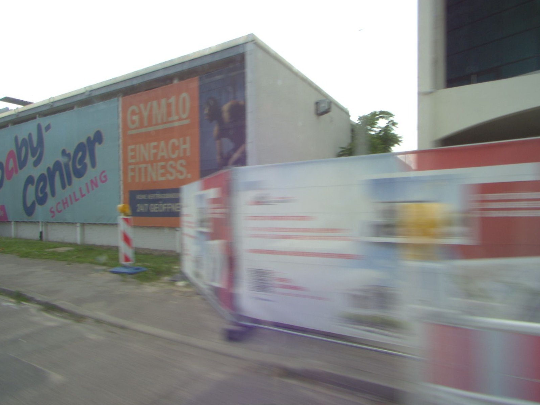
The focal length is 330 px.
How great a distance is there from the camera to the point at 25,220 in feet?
70.4

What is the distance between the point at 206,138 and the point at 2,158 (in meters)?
17.7

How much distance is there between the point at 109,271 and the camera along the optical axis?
774cm

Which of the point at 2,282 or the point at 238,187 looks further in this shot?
the point at 2,282

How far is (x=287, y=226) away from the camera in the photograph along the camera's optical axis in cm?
364

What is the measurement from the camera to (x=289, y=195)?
3598 millimetres

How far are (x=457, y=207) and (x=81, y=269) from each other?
8.02m

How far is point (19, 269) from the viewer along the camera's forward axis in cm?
794

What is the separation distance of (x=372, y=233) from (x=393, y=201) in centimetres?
35

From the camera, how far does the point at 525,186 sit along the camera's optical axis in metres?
2.58

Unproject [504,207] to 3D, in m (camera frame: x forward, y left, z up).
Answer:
(2.65, -1.87, -0.04)

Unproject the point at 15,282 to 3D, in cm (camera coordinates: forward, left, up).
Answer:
(662, 512, -155)

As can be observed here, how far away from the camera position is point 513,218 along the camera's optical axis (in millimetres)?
2597

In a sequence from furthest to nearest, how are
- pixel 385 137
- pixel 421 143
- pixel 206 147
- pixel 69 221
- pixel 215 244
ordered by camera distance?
pixel 385 137 > pixel 69 221 > pixel 206 147 > pixel 421 143 > pixel 215 244

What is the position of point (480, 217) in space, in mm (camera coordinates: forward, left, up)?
(2714, -1718, -122)

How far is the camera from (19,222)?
21969 mm

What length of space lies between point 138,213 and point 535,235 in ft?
50.8

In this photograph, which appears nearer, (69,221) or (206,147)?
(206,147)

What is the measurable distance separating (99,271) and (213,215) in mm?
4529

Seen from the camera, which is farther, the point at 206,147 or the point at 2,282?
the point at 206,147

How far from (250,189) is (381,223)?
1512 mm

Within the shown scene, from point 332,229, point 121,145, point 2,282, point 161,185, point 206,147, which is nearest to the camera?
point 332,229

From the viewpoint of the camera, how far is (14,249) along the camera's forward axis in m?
10.9
